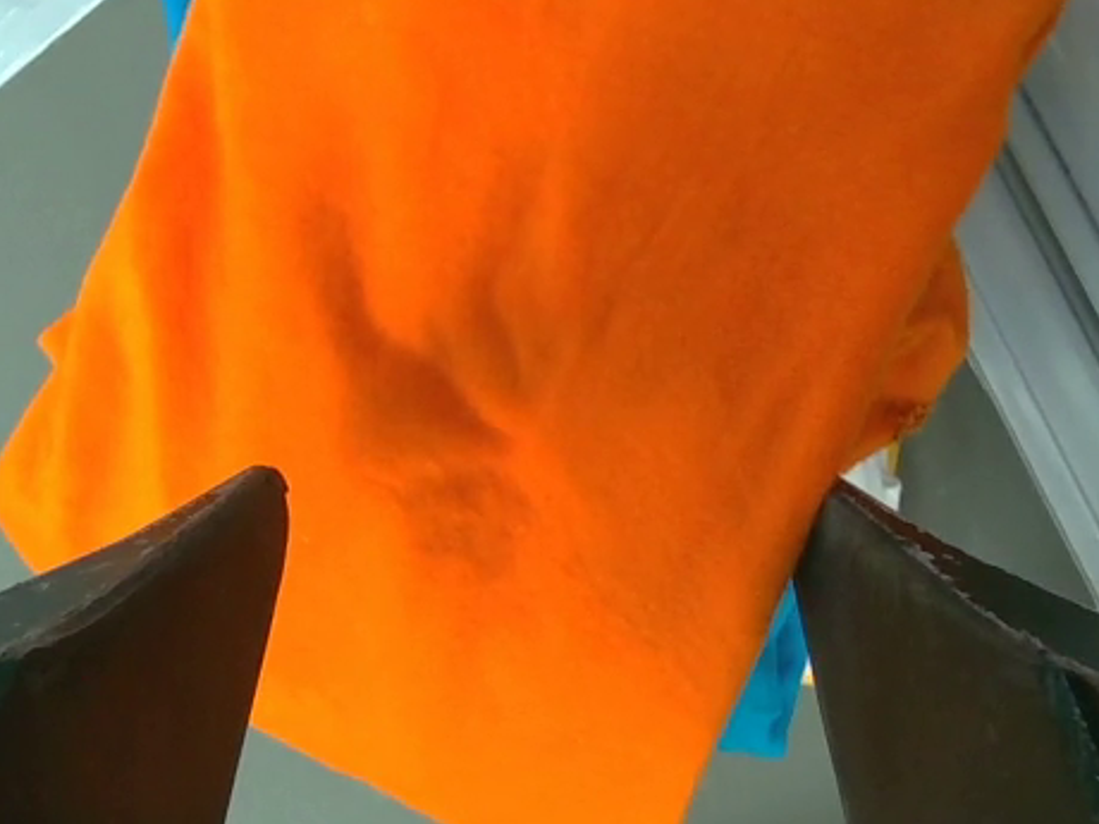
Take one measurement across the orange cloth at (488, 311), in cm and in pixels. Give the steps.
True size ≈ 14.3 cm
Edge pixels: (129, 187), (876, 446)
Size in pixels = √((876 - 129)² + (446 - 187)²) = 791 px
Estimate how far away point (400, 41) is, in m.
0.16
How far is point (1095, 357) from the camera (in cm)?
25.7
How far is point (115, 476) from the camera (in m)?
0.19
